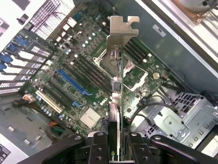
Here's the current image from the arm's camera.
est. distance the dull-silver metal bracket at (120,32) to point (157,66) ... 11.4 in
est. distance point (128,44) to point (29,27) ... 9.4 in
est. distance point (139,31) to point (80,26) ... 6.3 in
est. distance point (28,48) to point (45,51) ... 2.6 in
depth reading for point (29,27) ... 9.3 in
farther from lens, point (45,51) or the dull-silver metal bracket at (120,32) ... point (45,51)
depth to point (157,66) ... 14.9 in
